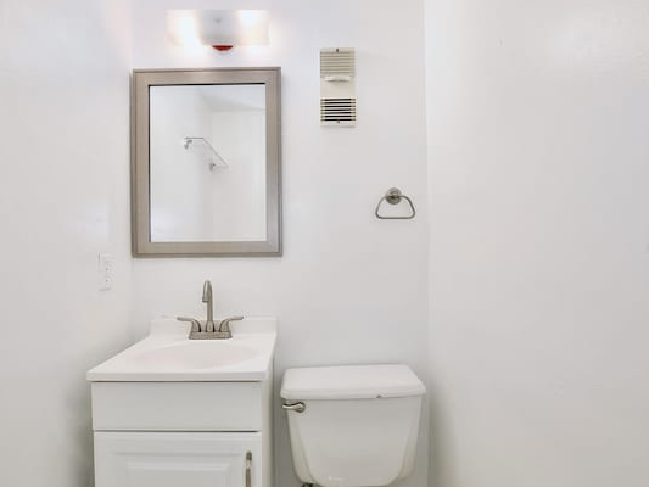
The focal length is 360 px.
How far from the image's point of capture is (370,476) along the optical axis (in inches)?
47.8

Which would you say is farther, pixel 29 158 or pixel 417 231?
pixel 417 231

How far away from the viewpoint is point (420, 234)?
58.2 inches

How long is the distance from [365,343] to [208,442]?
2.32ft

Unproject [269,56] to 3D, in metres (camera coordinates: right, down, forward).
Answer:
(-0.23, -0.76, 1.45)

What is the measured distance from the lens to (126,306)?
1.35 metres

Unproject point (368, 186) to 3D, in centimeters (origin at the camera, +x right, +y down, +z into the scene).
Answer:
(17, -23, 147)

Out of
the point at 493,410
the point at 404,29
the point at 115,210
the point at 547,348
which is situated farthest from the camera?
the point at 404,29

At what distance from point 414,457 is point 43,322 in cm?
130

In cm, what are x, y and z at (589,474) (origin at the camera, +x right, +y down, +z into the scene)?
(49, 43, 69)

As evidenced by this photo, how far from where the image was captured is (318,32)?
57.8 inches

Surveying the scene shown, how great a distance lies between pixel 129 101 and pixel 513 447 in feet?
5.68

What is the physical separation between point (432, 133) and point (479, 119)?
1.18ft

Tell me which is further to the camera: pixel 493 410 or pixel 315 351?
pixel 315 351

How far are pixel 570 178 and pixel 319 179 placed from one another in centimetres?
89

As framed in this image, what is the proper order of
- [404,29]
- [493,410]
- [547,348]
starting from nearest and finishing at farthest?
1. [547,348]
2. [493,410]
3. [404,29]

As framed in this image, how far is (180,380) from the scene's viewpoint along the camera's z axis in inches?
37.4

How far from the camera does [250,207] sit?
4.70 ft

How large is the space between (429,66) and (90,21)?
4.00 feet

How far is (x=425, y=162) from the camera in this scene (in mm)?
1488

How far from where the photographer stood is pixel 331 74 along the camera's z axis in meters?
1.43

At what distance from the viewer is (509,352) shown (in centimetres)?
93

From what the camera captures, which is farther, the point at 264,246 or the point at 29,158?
the point at 264,246
